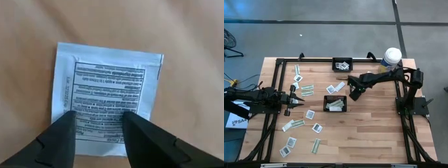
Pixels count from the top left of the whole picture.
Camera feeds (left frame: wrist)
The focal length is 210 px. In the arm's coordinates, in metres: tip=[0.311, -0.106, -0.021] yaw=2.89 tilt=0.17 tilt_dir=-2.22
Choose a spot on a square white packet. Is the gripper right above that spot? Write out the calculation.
Square white packet: pixel (105, 96)
Where the gripper would land: (102, 118)
Offset right in the picture ≈ 0.001 m
Offset up in the picture ≈ 0.013 m
Picture right, in the arm's axes = (cos(yaw), sin(yaw)) = (cos(2.89), sin(2.89)) = (-0.969, 0.249)
Picture up, in the arm's axes = (-sin(yaw), cos(yaw)) = (-0.249, -0.969)
Move = offset right × picture right + offset up × picture up = 0.001 × (-0.969, 0.249) + 0.013 × (-0.249, -0.969) = (-0.004, -0.012) m
New position = tip + move = (0.311, -0.106) + (-0.004, -0.012) = (0.307, -0.118) m
Length of the move = √((-0.004)² + (-0.012)²) = 0.013 m
Lined up (within 0.02 m)? 0.013 < 0.02, so yes
